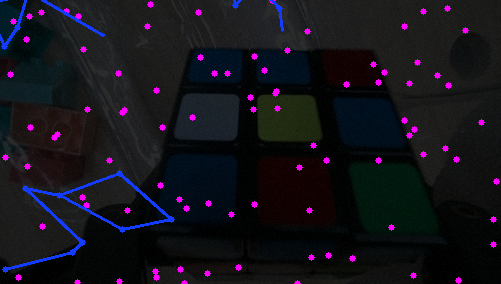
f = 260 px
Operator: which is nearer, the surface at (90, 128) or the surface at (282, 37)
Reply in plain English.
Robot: It looks like the surface at (90, 128) is nearer.
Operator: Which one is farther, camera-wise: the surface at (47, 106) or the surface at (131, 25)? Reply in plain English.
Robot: Farther: the surface at (131, 25)
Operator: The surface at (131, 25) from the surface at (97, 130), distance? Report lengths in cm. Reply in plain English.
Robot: Straight line: 9.0 centimetres.
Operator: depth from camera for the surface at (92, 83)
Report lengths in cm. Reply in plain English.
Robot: Depth: 20.6 centimetres.
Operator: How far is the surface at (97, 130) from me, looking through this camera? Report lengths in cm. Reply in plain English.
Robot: Its depth is about 20.9 centimetres.
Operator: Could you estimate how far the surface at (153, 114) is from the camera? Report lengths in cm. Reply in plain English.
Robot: 21.5 centimetres.
